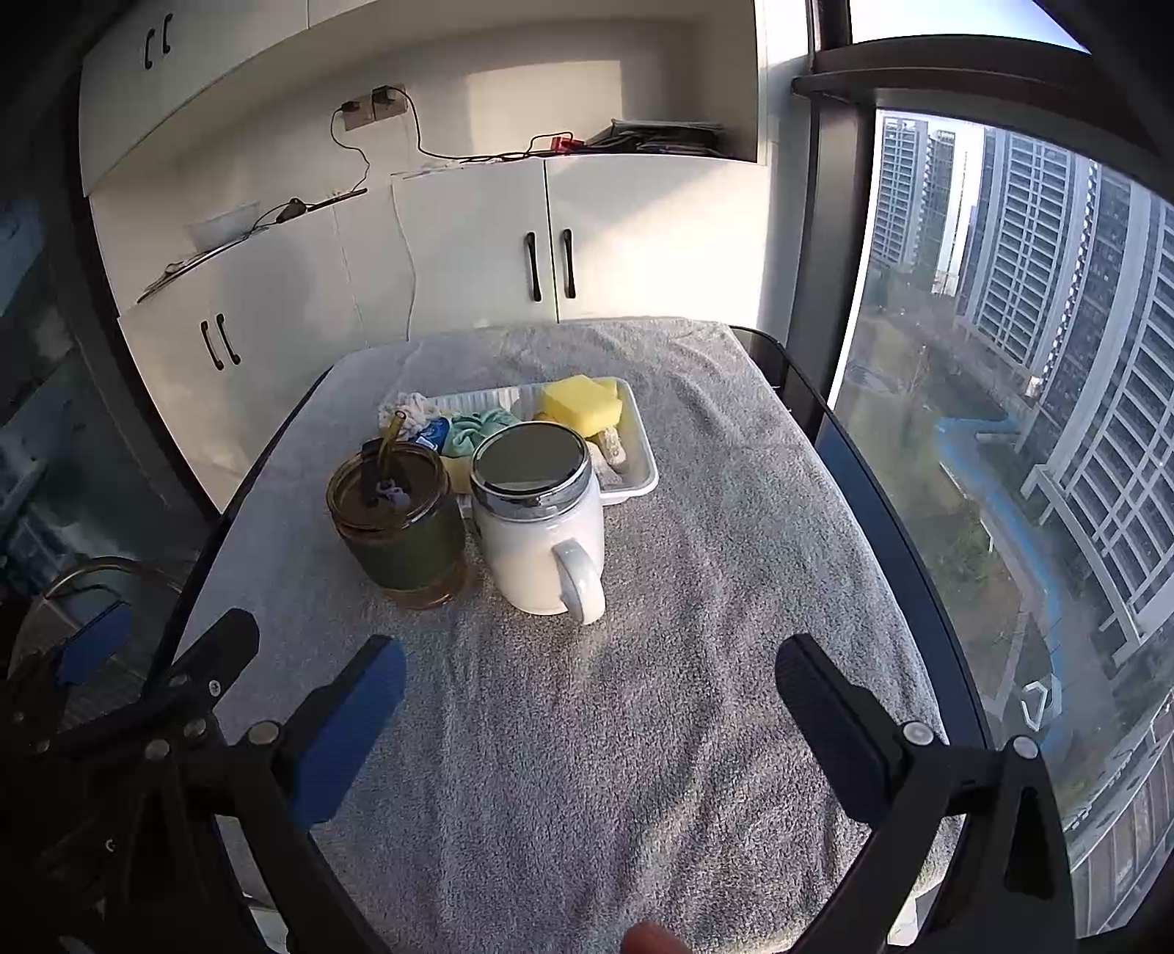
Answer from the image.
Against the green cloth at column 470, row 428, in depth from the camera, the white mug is closer.
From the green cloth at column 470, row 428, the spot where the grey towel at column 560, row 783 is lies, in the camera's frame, 0.097 meters right, 0.247 meters down and 0.184 meters back.
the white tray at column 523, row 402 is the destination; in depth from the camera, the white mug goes farther
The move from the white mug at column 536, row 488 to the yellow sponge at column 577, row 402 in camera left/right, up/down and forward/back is 0.019 meters right, 0.088 meters up and 0.162 meters forward.
